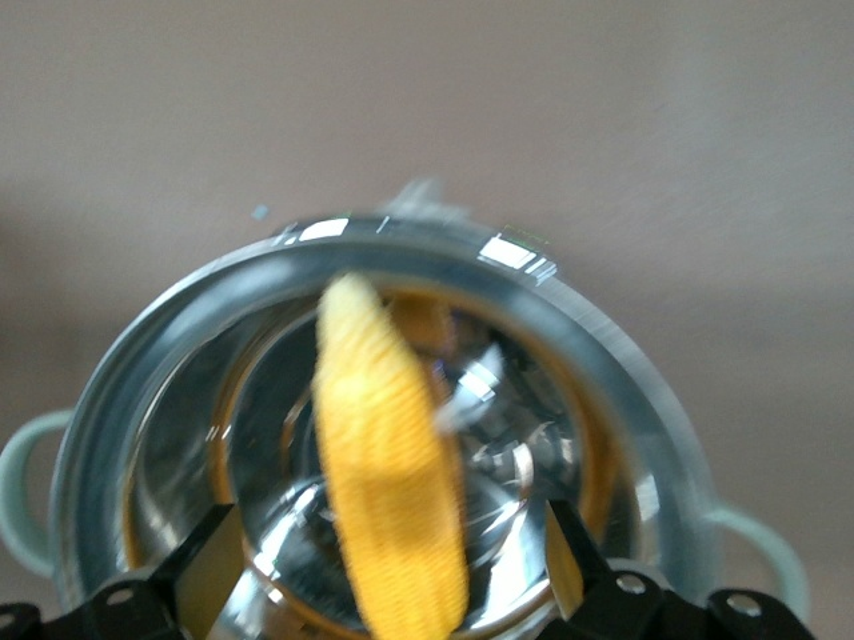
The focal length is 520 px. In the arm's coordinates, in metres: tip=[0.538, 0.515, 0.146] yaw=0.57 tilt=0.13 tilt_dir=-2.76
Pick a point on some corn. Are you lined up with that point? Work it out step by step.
Corn: pixel (390, 472)
Spot straight below the gripper: (414, 467)
Error right in the image ≈ -0.010 m
Error up in the image ≈ -0.002 m
Image right, in the arm's axes = (cos(yaw), sin(yaw)) = (cos(0.57), sin(0.57)) = (0.842, 0.540)
Image up, in the arm's axes = (-sin(yaw), cos(yaw)) = (-0.540, 0.842)
Move = error right × image right + error up × image up = -0.010 × (0.842, 0.540) + (-0.002) × (-0.540, 0.842) = (-0.007, -0.007) m
Target = tip + move = (0.538, 0.515) + (-0.007, -0.007) = (0.531, 0.508) m
Distance to move = √((-0.007)² + (-0.007)²) = 0.010 m
Lined up (within 0.02 m)? 0.010 < 0.02, so yes
